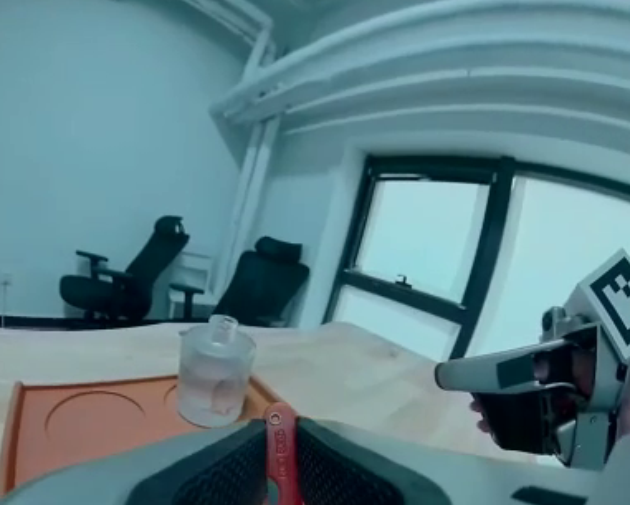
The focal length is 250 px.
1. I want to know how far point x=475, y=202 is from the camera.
4.6 feet
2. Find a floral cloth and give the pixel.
Not in the image
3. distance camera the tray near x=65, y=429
0.3 feet
